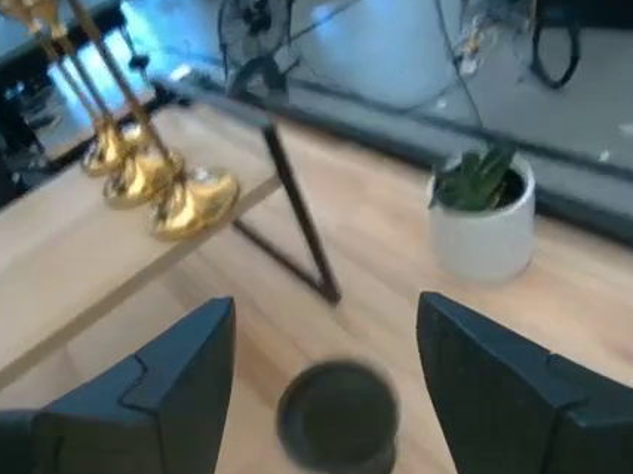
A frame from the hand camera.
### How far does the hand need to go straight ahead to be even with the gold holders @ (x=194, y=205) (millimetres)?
194 mm

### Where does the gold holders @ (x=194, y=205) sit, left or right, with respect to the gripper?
Left

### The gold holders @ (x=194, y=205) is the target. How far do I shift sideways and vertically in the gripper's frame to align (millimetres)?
Left: 69 mm, down: 36 mm

